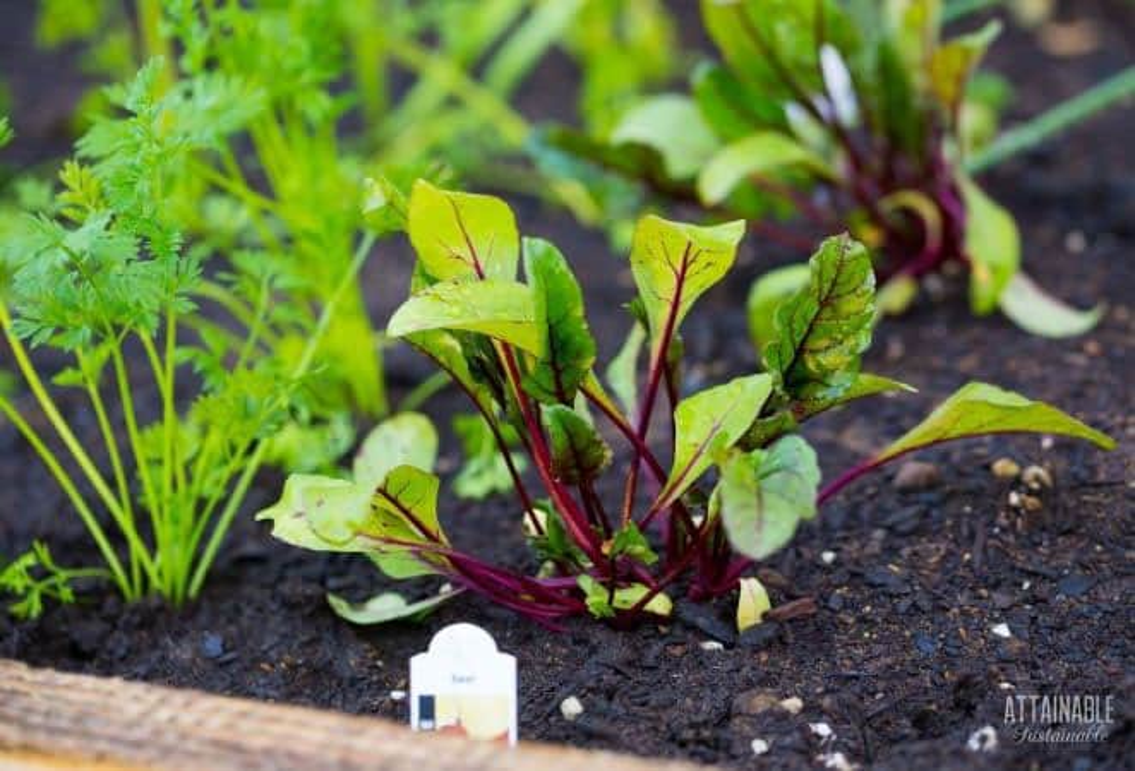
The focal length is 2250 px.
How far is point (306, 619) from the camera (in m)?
0.649
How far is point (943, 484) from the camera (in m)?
0.668
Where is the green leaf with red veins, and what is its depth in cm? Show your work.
Pixel: (364, 518)
Endpoints: (261, 511), (439, 526)
Apparent size = √((439 − 261)² + (526 − 511)²) = 179 px
Actual size ≈ 4.6 cm
Distance = focal length × actual size ÷ apparent size = 2250 × 4.6 ÷ 179 = 57.8 cm
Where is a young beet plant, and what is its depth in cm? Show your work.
Pixel: (582, 415)
Endpoints: (287, 484), (1103, 436)
Apparent size = √((1103 − 287)² + (484 − 436)²) = 817 px
Actual size ≈ 21.2 cm
Distance = focal length × actual size ÷ apparent size = 2250 × 21.2 ÷ 817 = 58.4 cm
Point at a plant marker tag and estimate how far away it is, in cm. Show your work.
Pixel: (463, 686)
Endpoints: (432, 639), (508, 744)
Apparent size = √((508 − 432)² + (744 − 639)²) = 130 px
Actual size ≈ 3.2 cm
Distance = focal length × actual size ÷ apparent size = 2250 × 3.2 ÷ 130 = 55.4 cm
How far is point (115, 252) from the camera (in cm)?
56.2
